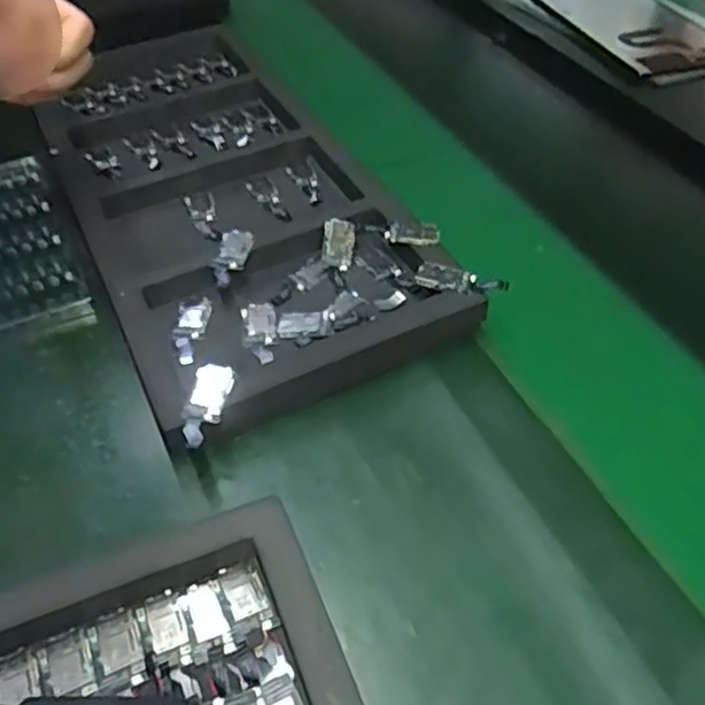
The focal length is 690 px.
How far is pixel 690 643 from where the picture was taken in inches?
12.87

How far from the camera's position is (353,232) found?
1.686ft

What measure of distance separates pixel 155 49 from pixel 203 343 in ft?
1.402

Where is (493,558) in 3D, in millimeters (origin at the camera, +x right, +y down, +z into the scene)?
(73, 107, 361)

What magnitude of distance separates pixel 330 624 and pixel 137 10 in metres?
0.725

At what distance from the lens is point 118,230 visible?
540 mm

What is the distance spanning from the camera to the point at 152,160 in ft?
2.028

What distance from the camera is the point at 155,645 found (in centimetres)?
32.9

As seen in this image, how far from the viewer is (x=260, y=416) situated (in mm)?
418

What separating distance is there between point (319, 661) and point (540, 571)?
0.394 ft

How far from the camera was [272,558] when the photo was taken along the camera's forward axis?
34.7 centimetres

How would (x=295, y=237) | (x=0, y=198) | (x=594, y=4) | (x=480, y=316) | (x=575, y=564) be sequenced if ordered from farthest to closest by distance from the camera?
(x=594, y=4) → (x=0, y=198) → (x=295, y=237) → (x=480, y=316) → (x=575, y=564)

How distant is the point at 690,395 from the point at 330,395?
0.767 ft

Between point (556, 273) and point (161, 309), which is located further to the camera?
point (556, 273)

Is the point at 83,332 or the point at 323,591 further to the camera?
the point at 83,332

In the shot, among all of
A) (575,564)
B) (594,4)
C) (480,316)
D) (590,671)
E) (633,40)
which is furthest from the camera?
(594,4)

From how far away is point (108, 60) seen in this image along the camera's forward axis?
0.721 metres

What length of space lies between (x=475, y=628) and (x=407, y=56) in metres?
1.241

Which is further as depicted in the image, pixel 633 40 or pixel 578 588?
pixel 633 40

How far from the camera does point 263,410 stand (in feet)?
1.367

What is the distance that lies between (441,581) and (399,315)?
0.174 meters

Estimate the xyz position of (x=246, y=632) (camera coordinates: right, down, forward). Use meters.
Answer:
(-0.050, 0.133, 0.329)

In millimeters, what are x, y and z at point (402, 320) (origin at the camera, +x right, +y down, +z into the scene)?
(32, -20, 442)
